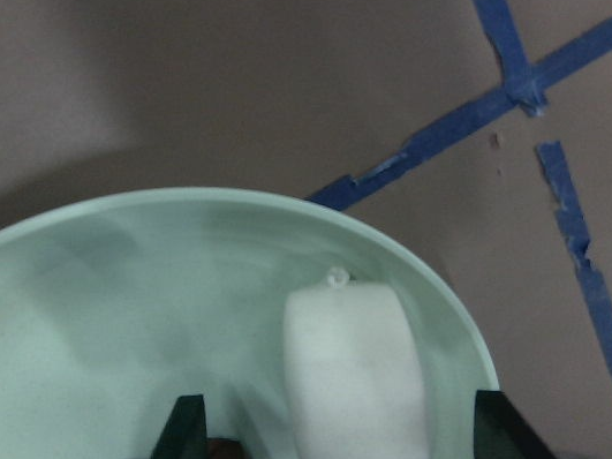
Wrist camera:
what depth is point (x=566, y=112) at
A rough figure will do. 18 cm
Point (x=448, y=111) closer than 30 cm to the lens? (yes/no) yes
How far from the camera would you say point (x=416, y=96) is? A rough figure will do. 16 cm
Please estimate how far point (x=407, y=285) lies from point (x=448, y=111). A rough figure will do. 6 cm
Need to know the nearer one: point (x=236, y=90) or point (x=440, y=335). point (x=236, y=90)
